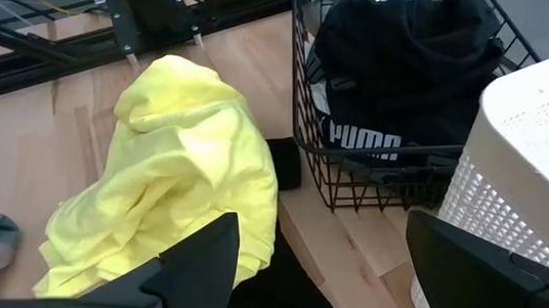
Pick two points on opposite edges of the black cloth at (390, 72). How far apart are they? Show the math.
Actual size ~ 15.6 cm
Opposite edges: (326, 82), (501, 56)
Apparent size = sqrt((501 - 326)**2 + (82 - 56)**2) = 177 px
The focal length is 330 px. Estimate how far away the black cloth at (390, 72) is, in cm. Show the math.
Distance from the camera = focal length * actual size / apparent size = 330 * 15.6 / 177 = 29.1 cm
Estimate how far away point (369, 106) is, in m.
0.317
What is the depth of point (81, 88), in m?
0.484
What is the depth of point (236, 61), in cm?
51.1
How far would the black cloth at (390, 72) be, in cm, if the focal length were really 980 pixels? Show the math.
Distance from the camera = focal length * actual size / apparent size = 980 * 15.6 / 177 = 86.4 cm
